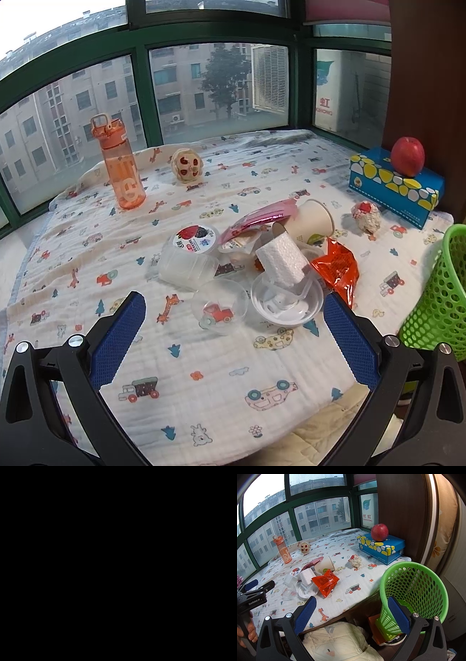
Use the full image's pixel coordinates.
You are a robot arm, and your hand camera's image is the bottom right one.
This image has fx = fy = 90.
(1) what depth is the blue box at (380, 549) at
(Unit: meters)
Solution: 0.358 meters
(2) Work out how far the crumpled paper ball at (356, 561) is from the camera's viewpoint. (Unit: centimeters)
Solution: 38.3 centimeters
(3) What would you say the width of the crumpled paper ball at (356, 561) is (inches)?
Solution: 2.3 inches
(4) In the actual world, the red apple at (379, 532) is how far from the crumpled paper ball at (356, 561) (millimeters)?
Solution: 169 millimeters
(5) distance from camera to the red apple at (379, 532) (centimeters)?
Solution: 34.7 centimeters
